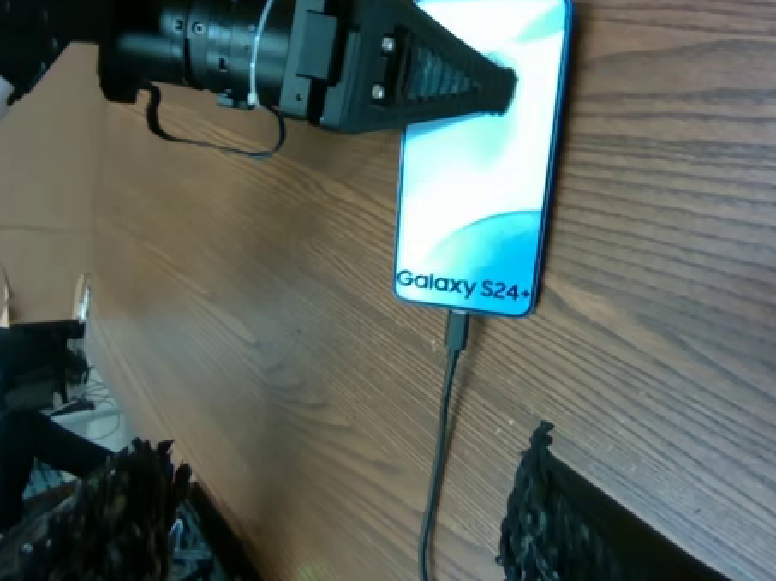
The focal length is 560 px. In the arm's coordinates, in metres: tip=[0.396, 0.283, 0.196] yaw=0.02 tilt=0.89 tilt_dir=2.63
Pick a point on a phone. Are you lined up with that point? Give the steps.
Phone: at (477, 163)
Spot straight below the gripper: (699, 345)
Error right in the image ≈ -0.099 m
Error up in the image ≈ 0.086 m
Image right, in the arm's axes = (cos(yaw), sin(yaw)) = (cos(0.02), sin(0.02)) = (1.000, 0.020)
Image up, in the arm's axes = (-sin(yaw), cos(yaw)) = (-0.020, 1.000)
Move = error right * image right + error up * image up = -0.099 * (1.000, 0.020) + 0.086 * (-0.020, 1.000) = (-0.101, 0.084) m
Target = tip + move = (0.396, 0.283) + (-0.101, 0.084) = (0.295, 0.367) m
Distance to move = sqrt((-0.101)^2 + 0.084^2) = 0.131 m
Lined up (within 0.02 m)? 0.131 >= 0.02, so no
